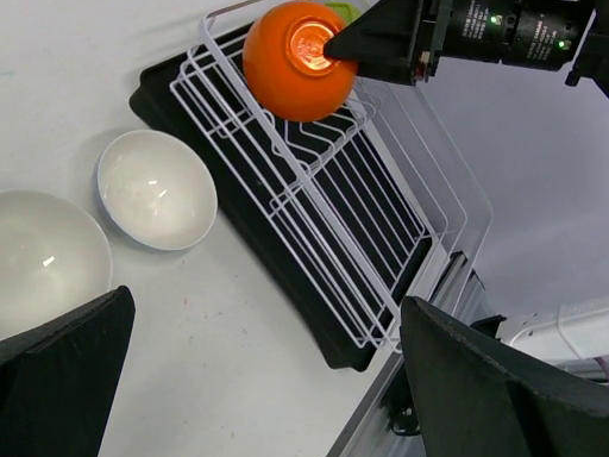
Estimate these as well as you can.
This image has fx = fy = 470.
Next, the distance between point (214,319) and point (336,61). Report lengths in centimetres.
It comes to 28.4 cm.
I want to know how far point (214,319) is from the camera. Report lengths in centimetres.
Depth: 49.0 cm.
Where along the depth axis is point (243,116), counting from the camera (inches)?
Maybe 21.1 in.
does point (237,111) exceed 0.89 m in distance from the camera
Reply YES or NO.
NO
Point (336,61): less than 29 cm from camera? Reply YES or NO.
NO
